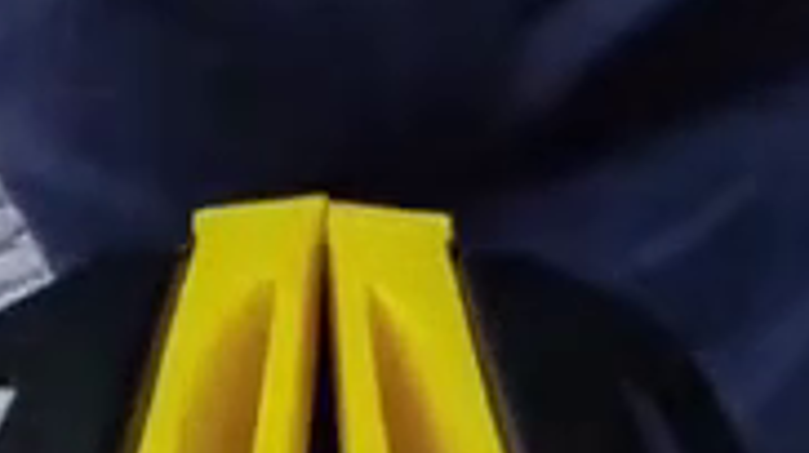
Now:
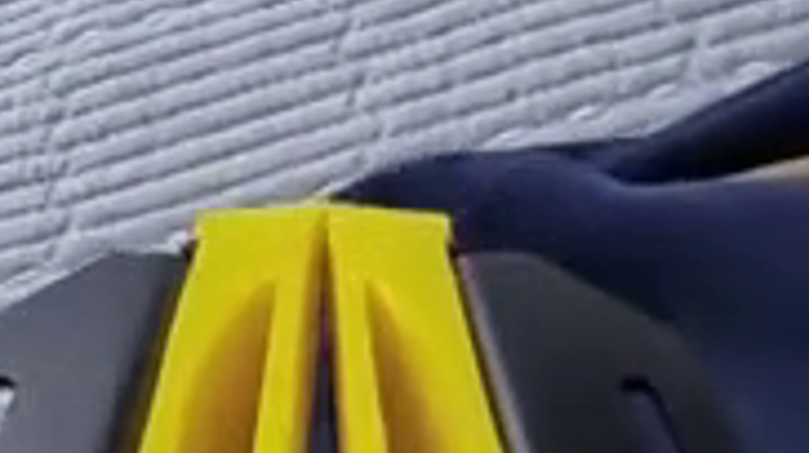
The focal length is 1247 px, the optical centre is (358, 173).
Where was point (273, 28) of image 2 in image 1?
out of view
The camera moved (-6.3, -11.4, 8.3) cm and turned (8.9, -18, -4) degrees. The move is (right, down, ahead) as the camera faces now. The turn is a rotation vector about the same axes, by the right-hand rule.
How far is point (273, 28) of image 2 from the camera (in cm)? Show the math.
In image 1: out of view, so can't triangulate
Estimated depth ≈ 30.7 cm
